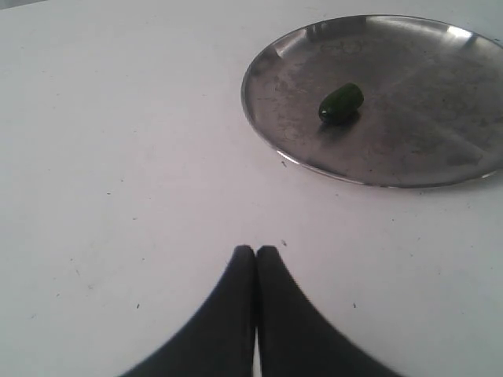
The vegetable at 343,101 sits 9.2 inches from the gripper's fingertips.
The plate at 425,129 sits 9.8 inches from the gripper's fingertips.
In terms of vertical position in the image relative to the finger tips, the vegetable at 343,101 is further up.
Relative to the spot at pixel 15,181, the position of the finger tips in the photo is lower.
